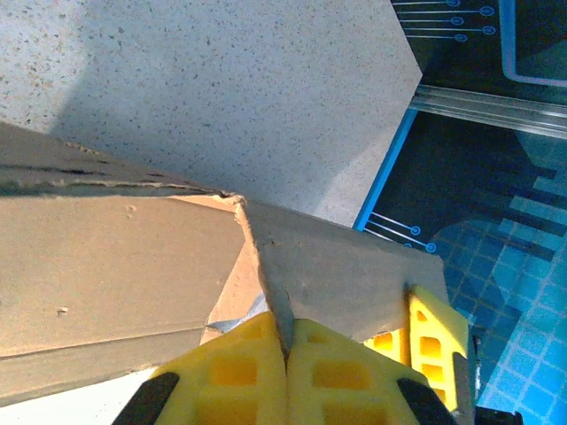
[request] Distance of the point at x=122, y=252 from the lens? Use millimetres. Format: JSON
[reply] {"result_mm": 298}
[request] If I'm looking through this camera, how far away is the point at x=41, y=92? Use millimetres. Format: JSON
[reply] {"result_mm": 233}
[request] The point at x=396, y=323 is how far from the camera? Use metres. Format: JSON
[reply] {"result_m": 0.173}
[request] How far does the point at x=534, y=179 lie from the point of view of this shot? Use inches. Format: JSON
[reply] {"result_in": 22.4}
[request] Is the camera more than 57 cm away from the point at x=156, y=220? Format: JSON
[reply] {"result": false}
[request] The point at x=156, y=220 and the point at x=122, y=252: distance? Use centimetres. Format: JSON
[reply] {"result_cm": 3.9}
